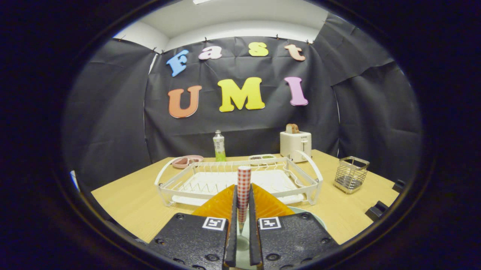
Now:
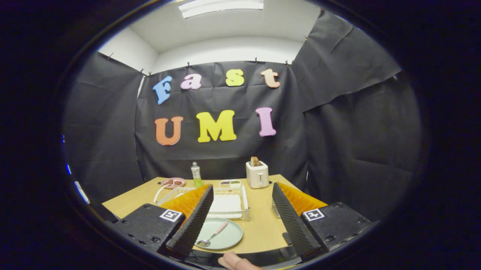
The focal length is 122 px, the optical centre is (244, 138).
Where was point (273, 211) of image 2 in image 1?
[338, 185]
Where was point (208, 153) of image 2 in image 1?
[232, 125]
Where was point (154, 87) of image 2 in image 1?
[168, 62]
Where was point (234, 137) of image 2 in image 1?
[262, 105]
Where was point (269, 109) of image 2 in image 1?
[298, 79]
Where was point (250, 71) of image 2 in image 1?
[273, 44]
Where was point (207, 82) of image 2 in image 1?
[228, 52]
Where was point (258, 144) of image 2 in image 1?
[289, 114]
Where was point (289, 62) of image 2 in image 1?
[310, 41]
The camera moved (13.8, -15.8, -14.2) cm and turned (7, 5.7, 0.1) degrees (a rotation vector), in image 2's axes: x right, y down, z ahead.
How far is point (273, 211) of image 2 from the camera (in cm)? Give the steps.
Match in image 1: (338, 185)
Lens distortion: too large to triangulate
Depth by eye ≈ 40.1 cm
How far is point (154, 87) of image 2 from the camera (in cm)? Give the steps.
Match in image 1: (168, 62)
Lens distortion: too large to triangulate
Depth by eye ≈ 96.6 cm
